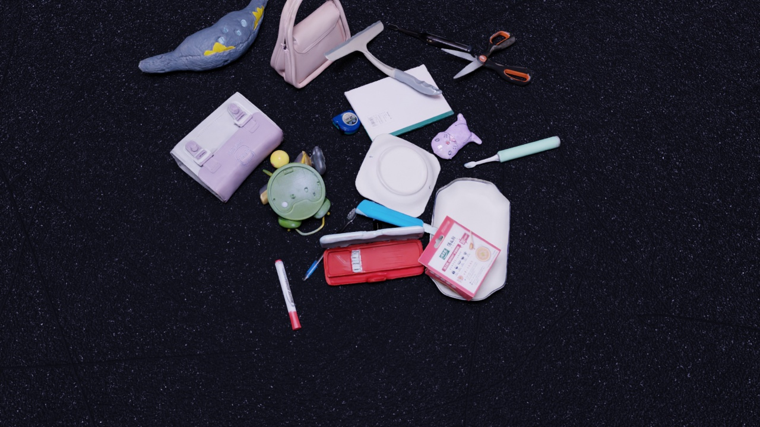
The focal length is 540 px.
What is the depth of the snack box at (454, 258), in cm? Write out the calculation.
Edge pixels: (430, 241), (485, 276)
Physical size across the line of sight ~ 12.9 cm
Apparent size = sqrt((485 - 430)**2 + (276 - 241)**2) = 65 px
Depth = focal length * physical size / apparent size = 540 * 12.9 / 65 = 107.2 cm
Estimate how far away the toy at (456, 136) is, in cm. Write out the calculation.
Edge pixels: (434, 153), (468, 128)
Physical size across the line of sight ~ 9.4 cm
Apparent size = sqrt((468 - 434)**2 + (153 - 128)**2) = 42 px
Depth = focal length * physical size / apparent size = 540 * 9.4 / 42 = 120.9 cm
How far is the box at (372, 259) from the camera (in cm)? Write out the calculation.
Edge pixels: (322, 260), (423, 250)
Physical size across the line of sight ~ 19.7 cm
Apparent size = sqrt((423 - 322)**2 + (260 - 250)**2) = 101 px
Depth = focal length * physical size / apparent size = 540 * 19.7 / 101 = 105.3 cm
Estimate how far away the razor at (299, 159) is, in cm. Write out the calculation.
Edge pixels: (259, 191), (325, 157)
Physical size across the line of sight ~ 15.7 cm
Apparent size = sqrt((325 - 259)**2 + (191 - 157)**2) = 74 px
Depth = focal length * physical size / apparent size = 540 * 15.7 / 74 = 114.6 cm
